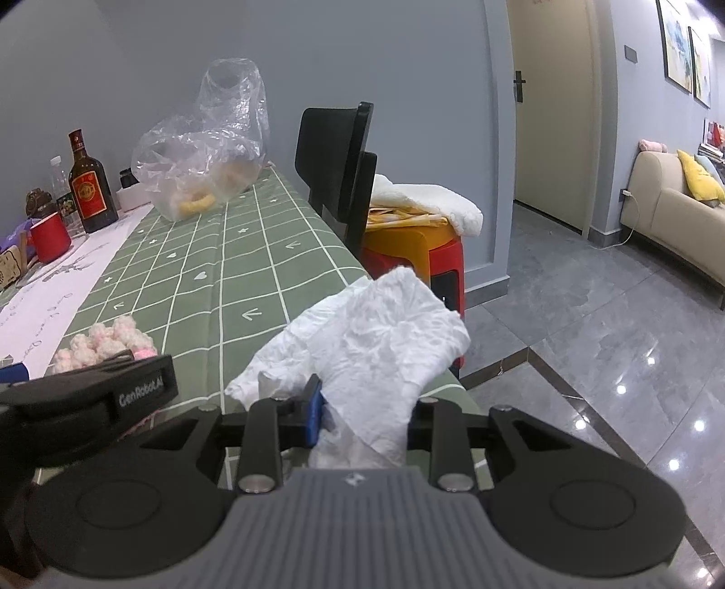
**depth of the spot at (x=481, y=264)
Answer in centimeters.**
130.8 cm.

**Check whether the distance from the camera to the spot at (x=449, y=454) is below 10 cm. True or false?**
True.

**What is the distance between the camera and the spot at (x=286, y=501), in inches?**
2.0 in.

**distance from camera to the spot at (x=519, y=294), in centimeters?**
139.4 cm.

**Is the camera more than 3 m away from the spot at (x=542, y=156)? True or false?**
False.

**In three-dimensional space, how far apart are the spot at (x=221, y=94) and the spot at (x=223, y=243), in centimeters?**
49.1 cm.

